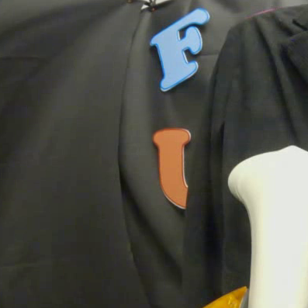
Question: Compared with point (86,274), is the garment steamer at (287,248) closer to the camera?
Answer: yep

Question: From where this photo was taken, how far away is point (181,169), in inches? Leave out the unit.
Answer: 31.0

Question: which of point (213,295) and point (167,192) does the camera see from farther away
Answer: point (167,192)

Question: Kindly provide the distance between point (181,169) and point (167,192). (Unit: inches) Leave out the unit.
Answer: 4.5

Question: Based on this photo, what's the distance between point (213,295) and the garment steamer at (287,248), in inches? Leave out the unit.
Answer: 8.0

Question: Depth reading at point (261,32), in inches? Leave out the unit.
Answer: 9.8

